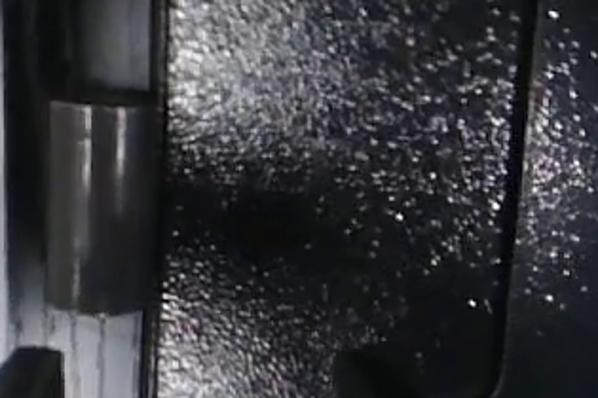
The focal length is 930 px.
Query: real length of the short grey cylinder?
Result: 3.3cm
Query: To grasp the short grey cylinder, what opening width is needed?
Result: 1.7cm
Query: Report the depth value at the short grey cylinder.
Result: 14.7cm
